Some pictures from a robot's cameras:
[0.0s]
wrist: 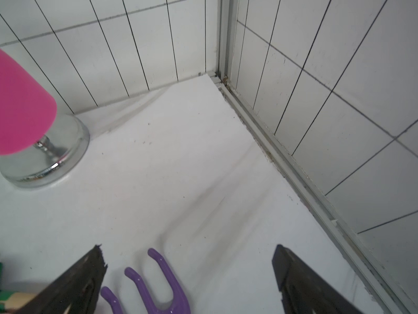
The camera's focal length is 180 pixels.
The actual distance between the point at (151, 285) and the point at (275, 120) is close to 345 millimeters.
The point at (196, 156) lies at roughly 296 millimeters from the camera.
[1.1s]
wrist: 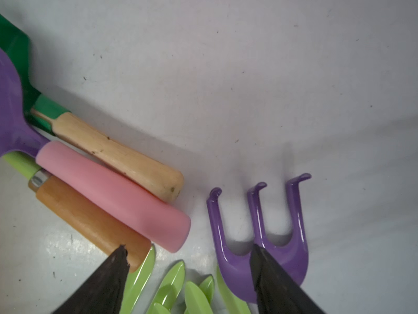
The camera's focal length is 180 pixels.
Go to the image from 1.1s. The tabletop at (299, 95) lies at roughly 139 millimeters from the camera.
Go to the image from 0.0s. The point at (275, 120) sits 383 millimeters from the camera.
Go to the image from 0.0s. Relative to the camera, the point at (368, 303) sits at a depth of 199 millimeters.
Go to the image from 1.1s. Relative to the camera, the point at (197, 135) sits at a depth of 130 millimeters.
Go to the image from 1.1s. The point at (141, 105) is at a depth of 122 millimeters.
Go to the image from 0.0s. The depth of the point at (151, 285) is 196 millimeters.
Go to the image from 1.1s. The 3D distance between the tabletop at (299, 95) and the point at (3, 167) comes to 223 millimeters.
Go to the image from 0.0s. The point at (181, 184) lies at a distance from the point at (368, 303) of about 240 millimeters.
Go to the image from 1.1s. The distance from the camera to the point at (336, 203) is 151 millimeters.
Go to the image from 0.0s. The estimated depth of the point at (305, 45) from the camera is 289 millimeters.
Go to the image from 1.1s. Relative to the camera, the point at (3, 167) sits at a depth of 111 millimeters.
